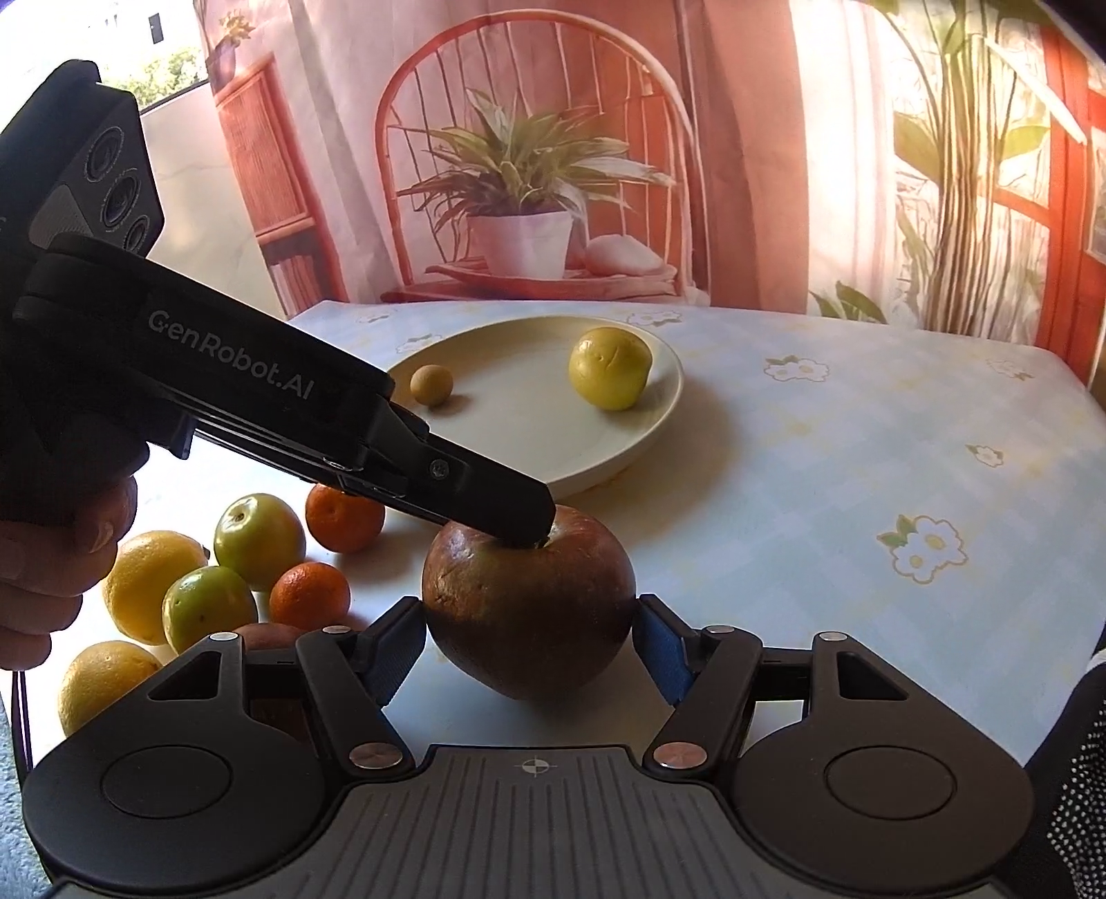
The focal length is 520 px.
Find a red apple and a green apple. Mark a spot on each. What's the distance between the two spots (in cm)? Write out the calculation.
Red apple: at (531, 622), depth ≈ 11.6 cm
Green apple: at (209, 600), depth ≈ 17.1 cm
Offset in the image plane ≈ 12.7 cm
Depth offset = 17.1 − 11.6 = 5.5 cm
Distance = √(offset in the image plane² + depth offset²) = √(12.7² + 5.5²) = 13.8 cm
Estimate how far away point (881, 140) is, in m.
0.322
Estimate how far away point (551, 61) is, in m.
0.400
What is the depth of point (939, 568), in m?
0.165
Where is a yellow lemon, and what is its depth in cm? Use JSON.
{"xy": [105, 672], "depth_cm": 14.4}
